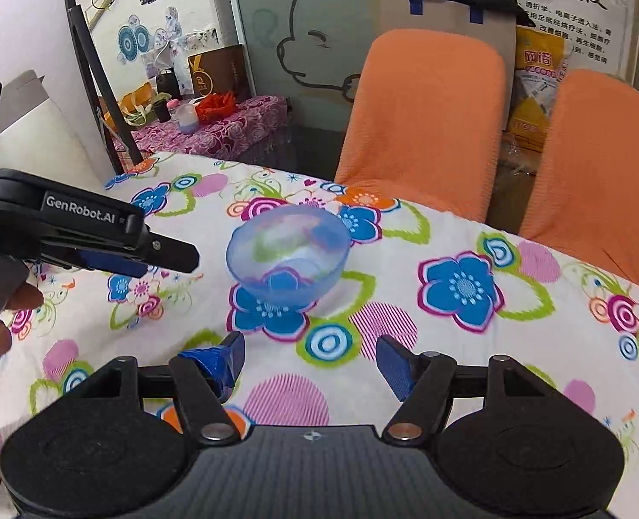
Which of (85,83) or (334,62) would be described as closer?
(85,83)

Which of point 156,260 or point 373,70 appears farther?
point 373,70

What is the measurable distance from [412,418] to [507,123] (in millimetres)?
1047

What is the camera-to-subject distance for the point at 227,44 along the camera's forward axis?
137.0 cm

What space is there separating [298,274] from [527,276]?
222 mm

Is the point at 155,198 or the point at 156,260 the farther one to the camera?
the point at 155,198

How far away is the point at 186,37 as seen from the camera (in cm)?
144.9

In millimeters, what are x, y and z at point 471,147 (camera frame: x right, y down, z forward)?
(325, -240, 603)

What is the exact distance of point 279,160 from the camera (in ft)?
5.024

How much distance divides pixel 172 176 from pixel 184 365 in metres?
0.461

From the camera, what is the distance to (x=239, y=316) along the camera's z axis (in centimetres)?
26.8

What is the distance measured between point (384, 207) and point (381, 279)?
101mm

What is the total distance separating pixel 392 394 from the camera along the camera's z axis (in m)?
0.207

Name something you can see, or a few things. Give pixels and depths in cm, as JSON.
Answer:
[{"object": "bowl", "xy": [288, 251], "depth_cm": 31.7}]

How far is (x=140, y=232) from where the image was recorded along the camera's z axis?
0.132 metres

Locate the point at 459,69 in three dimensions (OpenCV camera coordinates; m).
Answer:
(0.300, -0.407, 0.551)

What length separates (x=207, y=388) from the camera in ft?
0.239

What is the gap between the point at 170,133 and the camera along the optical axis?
132.4 centimetres
